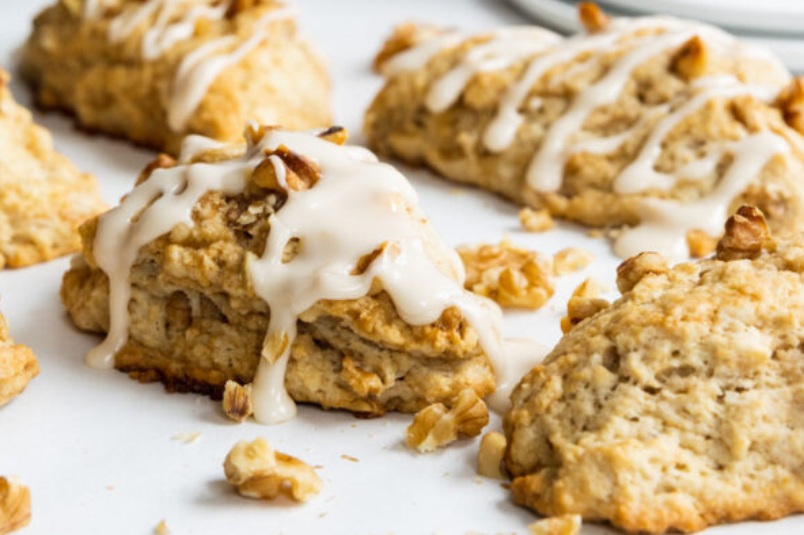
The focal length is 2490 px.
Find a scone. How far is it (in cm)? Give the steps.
Pixel: (283, 280)
Edges: (83, 238), (520, 351)
Apparent size = sqrt((520 - 83)^2 + (351 - 238)^2) = 451 px
Actual size ≈ 9.1 cm
Distance = focal length * actual size / apparent size = 2490 * 9.1 / 451 = 50.2 cm
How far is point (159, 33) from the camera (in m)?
0.616
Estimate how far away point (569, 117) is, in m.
0.580
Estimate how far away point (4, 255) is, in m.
0.553
